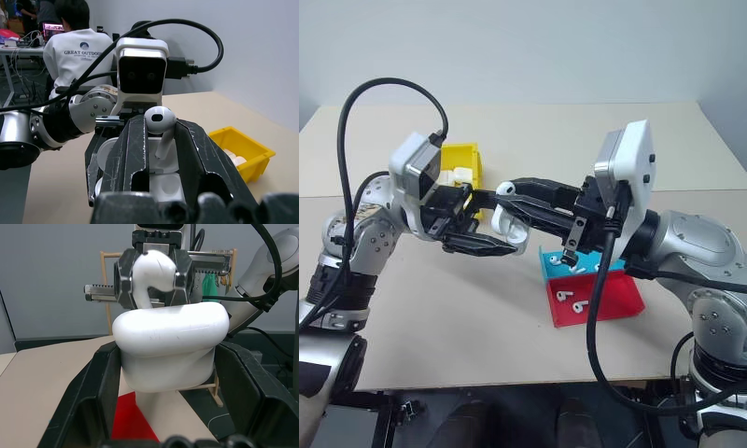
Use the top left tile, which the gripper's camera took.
Q: Say which is nearer to the lens: the spot at (158,109) or the spot at (94,139).
A: the spot at (158,109)
Q: Camera-to-spot at (223,170) range?
A: ~0.061 meters
Q: The spot at (157,117) is how far from the spot at (149,75)?
A: ~0.071 meters
Q: As seen in the photo, which lies farther from the camera: the spot at (58,59) or the spot at (149,75)?
A: the spot at (58,59)
Q: Are the camera and the spot at (212,144) more than 0.1 meters apart?
A: no
Q: i need the depth for the spot at (157,117)
A: ~0.099 meters
Q: Calculate the distance from the spot at (212,144) to the spot at (94,139).
A: ~0.128 meters
